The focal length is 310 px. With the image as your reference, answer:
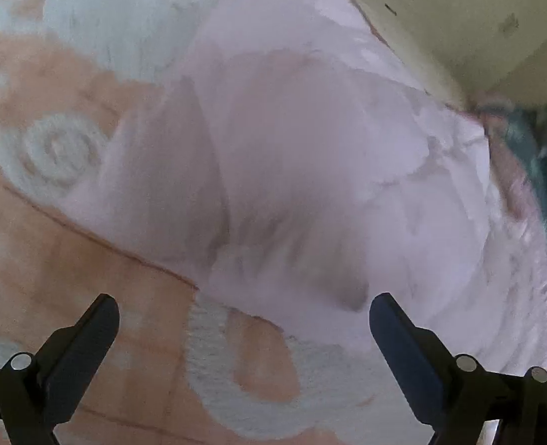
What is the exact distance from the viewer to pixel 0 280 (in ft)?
0.32

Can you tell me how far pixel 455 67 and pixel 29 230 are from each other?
2950 mm

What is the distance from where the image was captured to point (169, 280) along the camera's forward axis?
126 mm

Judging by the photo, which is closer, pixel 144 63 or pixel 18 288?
pixel 18 288

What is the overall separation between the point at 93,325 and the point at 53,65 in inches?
7.16

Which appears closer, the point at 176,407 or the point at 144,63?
the point at 176,407

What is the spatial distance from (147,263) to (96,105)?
114mm

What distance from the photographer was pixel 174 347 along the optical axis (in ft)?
0.37

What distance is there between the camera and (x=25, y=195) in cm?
11.9

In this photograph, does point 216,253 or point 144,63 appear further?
point 144,63

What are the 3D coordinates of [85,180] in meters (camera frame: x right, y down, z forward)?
(-0.101, -0.022, 0.144)

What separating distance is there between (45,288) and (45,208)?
0.04 metres

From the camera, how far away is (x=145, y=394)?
9.9cm

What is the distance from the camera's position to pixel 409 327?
0.286ft

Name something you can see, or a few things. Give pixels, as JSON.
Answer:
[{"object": "pale pink garment", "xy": [318, 155]}]

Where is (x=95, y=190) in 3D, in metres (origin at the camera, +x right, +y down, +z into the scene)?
(-0.094, -0.017, 0.145)

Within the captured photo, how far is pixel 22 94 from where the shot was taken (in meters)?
0.13

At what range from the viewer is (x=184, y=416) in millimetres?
103
